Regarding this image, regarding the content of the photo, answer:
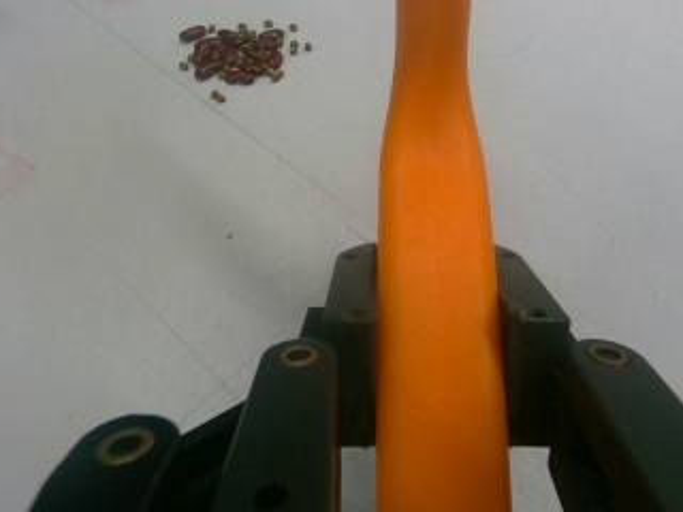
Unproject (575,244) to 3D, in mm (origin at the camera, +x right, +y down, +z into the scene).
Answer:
(108, -5, 204)

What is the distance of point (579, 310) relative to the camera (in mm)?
189

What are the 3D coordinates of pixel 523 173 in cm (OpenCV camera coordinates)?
(9.2, -4.2, 22.7)

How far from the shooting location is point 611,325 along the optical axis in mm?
184

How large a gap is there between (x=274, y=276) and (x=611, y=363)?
15.5 cm

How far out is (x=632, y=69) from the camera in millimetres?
263

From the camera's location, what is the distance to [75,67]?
10.98 inches

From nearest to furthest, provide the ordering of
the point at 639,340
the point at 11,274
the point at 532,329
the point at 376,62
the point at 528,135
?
1. the point at 532,329
2. the point at 639,340
3. the point at 11,274
4. the point at 528,135
5. the point at 376,62

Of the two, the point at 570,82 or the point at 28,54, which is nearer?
the point at 570,82

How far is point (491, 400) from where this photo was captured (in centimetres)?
7.5

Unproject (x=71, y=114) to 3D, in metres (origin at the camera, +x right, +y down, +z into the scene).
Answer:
(-0.143, -0.076, 0.259)

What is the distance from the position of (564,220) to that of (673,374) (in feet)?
0.26

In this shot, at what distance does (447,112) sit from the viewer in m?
0.10

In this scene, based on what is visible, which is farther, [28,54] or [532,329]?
[28,54]

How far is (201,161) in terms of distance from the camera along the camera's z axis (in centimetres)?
23.9

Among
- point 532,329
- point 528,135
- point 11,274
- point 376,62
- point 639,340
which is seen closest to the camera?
point 532,329

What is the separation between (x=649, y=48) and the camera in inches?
10.71

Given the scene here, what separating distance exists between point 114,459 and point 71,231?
193 millimetres

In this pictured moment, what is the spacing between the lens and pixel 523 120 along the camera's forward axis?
245 mm

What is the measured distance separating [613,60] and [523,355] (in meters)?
0.27

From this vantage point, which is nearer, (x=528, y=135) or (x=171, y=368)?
(x=171, y=368)

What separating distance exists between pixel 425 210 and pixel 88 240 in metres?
0.18

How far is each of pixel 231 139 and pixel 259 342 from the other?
11.3 cm
